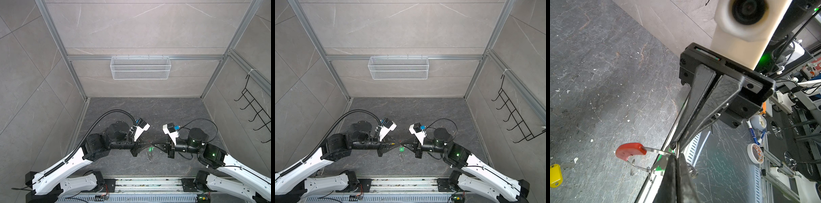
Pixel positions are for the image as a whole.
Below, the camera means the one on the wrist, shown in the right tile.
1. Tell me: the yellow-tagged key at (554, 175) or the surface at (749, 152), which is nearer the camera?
The yellow-tagged key at (554, 175)
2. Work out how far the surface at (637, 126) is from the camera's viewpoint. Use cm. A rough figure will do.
40 cm
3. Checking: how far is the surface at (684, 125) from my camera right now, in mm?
100 mm
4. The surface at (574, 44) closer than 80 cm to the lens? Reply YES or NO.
YES
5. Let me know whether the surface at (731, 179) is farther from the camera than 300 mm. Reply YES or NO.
YES
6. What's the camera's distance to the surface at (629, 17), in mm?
610 mm
